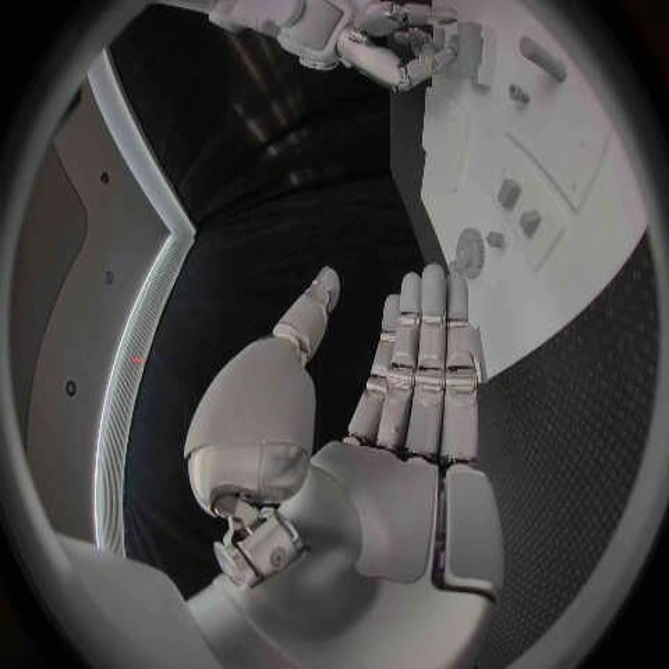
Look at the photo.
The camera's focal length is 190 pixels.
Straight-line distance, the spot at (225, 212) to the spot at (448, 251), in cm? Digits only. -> 210.1
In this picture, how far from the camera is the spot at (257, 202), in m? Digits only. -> 1.553
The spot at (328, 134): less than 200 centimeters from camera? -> Yes
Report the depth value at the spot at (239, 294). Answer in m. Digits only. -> 1.168
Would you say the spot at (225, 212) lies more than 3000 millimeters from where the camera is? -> No
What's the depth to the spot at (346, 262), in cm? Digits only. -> 105.4
